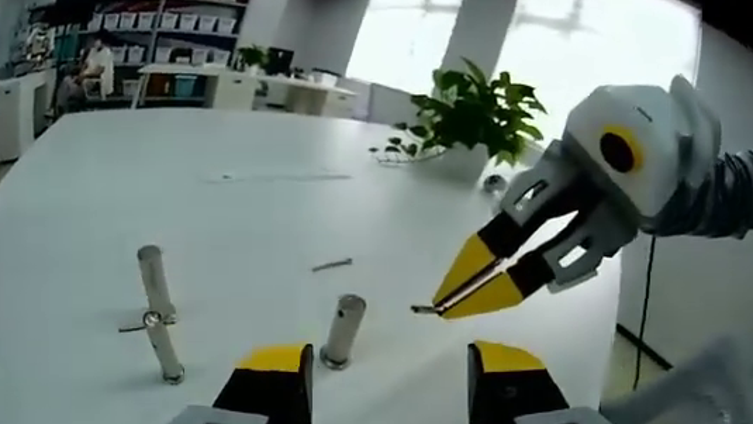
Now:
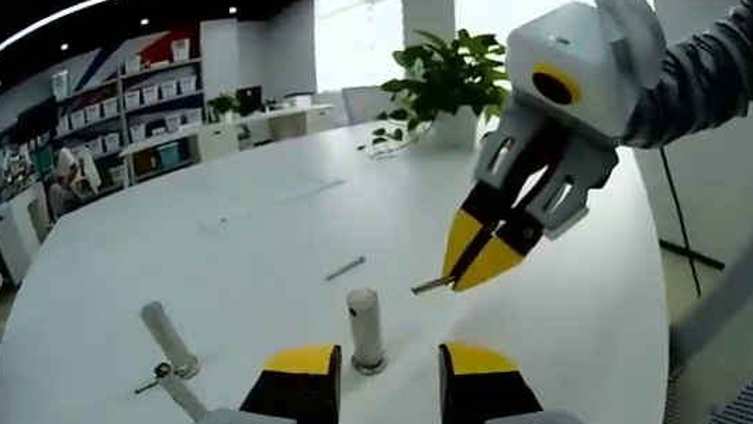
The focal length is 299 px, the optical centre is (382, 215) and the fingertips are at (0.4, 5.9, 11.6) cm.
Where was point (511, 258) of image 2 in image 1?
[512, 298]
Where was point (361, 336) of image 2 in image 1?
[337, 335]
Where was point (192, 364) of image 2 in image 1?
[169, 312]
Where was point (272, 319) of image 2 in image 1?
[255, 292]
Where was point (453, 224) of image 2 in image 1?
[463, 248]
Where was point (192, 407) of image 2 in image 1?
[164, 354]
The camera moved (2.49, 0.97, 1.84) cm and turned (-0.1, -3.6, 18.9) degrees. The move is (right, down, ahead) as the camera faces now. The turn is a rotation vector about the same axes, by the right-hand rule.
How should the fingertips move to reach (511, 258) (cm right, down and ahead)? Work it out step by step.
In image 1: (512, 298)
Lens distortion: too large to triangulate
Depth by eye ≈ 16.1 cm
Right of the camera ≈ 7.5 cm
Down from the camera ≈ 2.5 cm
Offset = (right, down, depth) − fingertips = (7.5, 2.5, 16.1) − (0.4, 5.9, 11.6) = (7.1, -3.4, 4.5) cm
Between the fingers? no
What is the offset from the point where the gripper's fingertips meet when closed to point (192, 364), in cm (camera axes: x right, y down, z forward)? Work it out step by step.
In image 1: (169, 312)
Lens distortion: too large to triangulate
Depth by eye ≈ 17.9 cm
Right of the camera ≈ -15.1 cm
Down from the camera ≈ 11.7 cm
Offset = (right, down, depth) − fingertips = (-15.1, 11.7, 17.9) − (0.4, 5.9, 11.6) = (-15.5, 5.8, 6.3) cm
Between the fingers? no
